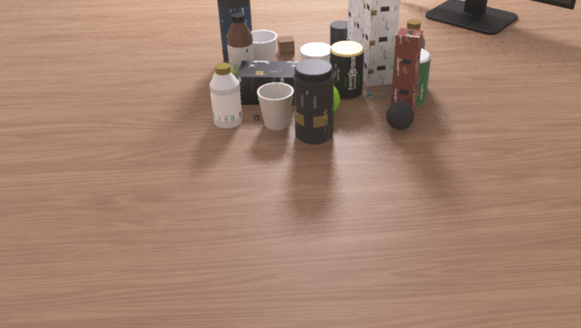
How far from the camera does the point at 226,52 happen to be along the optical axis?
1435 mm

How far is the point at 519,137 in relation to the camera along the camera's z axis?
1169mm

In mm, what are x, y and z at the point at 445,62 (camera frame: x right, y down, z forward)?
(380, -248, 1447)

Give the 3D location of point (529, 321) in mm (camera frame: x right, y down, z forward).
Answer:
(324, 213, 800)

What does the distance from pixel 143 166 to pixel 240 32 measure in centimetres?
38.2

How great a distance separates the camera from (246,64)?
1.31 meters

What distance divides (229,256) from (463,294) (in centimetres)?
35.1

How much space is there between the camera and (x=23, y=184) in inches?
42.92

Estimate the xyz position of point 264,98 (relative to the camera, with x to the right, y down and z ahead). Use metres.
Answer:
(-0.050, -0.128, 1.170)

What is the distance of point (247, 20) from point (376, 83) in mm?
335

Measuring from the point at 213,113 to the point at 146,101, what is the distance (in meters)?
0.20

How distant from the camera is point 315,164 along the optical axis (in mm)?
1114

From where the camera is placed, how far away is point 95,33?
5.415 ft

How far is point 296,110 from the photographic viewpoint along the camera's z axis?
3.742 feet

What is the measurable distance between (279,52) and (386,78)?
30.1 centimetres

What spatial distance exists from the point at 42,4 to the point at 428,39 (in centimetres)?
116.7

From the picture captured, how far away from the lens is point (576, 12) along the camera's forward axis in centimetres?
168.6

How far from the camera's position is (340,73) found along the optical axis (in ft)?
4.17
